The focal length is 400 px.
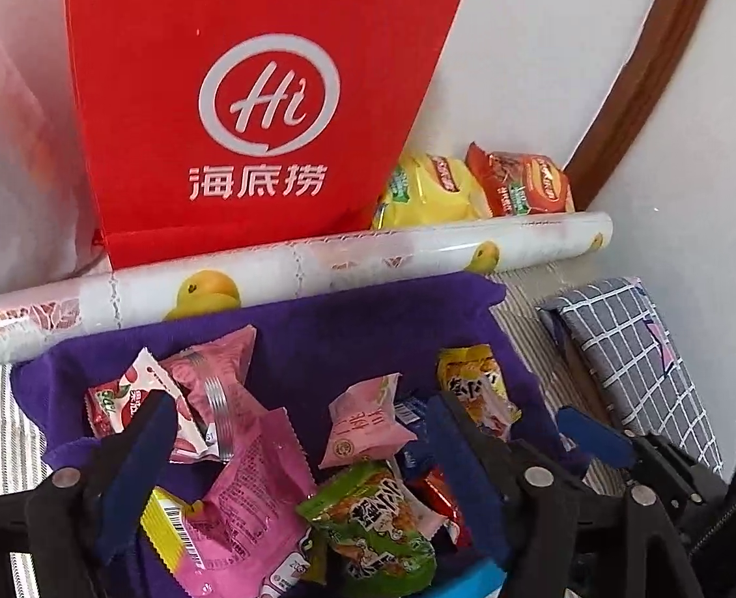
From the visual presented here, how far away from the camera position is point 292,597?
179mm

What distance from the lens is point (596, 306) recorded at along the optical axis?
0.406 m

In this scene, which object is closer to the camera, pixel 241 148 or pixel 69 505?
pixel 69 505

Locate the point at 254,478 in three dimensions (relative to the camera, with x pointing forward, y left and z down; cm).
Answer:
(17.4, 5.2, 8.7)

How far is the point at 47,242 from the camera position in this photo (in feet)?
0.684

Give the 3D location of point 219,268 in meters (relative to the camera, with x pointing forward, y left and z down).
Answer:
(0.242, 0.094, -0.019)

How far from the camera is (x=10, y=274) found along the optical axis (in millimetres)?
183

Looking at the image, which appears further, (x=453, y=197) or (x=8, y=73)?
(x=453, y=197)

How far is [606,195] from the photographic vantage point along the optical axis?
61.0 centimetres

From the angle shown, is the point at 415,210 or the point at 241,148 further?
the point at 415,210

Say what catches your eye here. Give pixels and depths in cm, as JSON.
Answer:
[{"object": "purple cloth", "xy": [361, 334], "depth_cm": 30.8}, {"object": "white wall", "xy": [537, 2], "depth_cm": 33.1}, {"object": "pink packet", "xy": [244, 516], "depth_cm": 15.7}, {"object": "green packet", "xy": [368, 523], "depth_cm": 17.6}, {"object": "red paper bag", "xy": [257, 80], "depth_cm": 19.3}]

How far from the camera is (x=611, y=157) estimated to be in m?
0.566

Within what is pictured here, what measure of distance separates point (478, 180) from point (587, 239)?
0.549 feet

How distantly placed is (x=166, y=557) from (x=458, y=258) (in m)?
0.308

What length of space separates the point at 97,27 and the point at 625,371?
51.0 cm

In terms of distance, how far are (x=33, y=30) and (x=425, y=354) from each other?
1.323 feet

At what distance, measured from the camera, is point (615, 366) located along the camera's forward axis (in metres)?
0.349

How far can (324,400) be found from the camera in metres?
0.272
